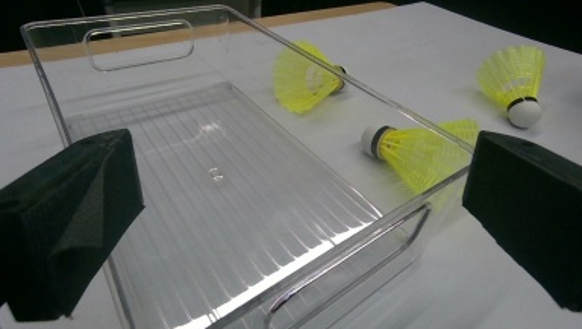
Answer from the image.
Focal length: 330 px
| the surface at 549,209 distance to camera | 6.8 centimeters |
| z offset the surface at 38,43 from the surface at 432,228 | 5.1 centimeters |
| the surface at 553,223 depth from viewpoint | 6.7 centimeters |
| the surface at 179,162 range from camera | 24.0 centimeters |
| distance camera to the surface at 164,143 | 25.6 centimeters |
| the surface at 229,67 depth from viewpoint | 33.2 centimeters |
